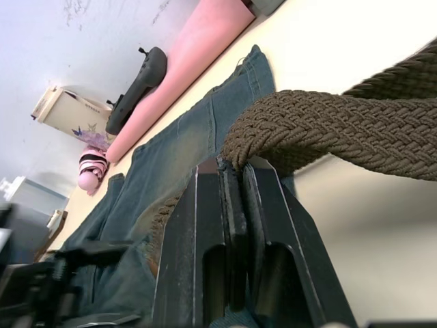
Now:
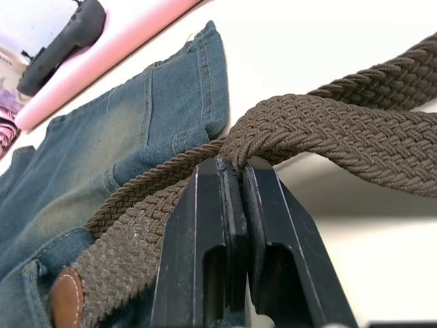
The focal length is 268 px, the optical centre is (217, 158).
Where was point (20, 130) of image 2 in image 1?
[109, 163]
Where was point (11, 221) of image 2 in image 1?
[116, 230]
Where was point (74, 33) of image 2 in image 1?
[145, 78]
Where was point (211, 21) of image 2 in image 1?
[255, 45]
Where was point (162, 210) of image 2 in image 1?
hidden
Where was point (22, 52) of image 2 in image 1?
[107, 101]
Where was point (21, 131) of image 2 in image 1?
[110, 164]
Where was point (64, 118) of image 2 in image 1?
[144, 147]
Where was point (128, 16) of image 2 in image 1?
[186, 55]
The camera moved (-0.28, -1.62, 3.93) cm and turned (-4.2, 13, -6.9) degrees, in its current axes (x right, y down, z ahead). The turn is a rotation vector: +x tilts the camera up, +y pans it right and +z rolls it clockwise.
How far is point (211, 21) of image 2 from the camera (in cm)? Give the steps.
In image 1: (255, 45)
Lens distortion: small
Without the rotation = (255, 45) rotated by (4.2, -13, 6.9) degrees = (209, 25)
Disparity in y = 25 - 21 = 4 px, too small to triangulate
Depth ≈ 26.2 cm
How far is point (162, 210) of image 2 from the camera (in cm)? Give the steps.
In image 1: hidden, so can't triangulate
Depth ≈ 9.9 cm
